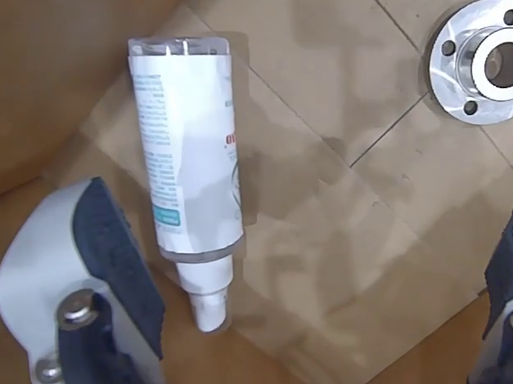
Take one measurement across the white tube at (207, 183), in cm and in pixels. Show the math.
Real size ≈ 3.8 cm
Opposite edges: (149, 187), (239, 181)
Apparent size = √((239 − 149)² + (187 − 181)²) = 90 px
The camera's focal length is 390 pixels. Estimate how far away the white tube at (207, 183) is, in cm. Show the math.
Depth = focal length × real size / apparent size = 390 × 3.8 / 90 = 16.5 cm
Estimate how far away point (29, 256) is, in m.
0.087
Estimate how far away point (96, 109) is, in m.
0.189
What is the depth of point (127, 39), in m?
0.160
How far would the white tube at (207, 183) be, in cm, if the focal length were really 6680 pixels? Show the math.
Depth = focal length × real size / apparent size = 6680 × 3.8 / 90 = 282.0 cm
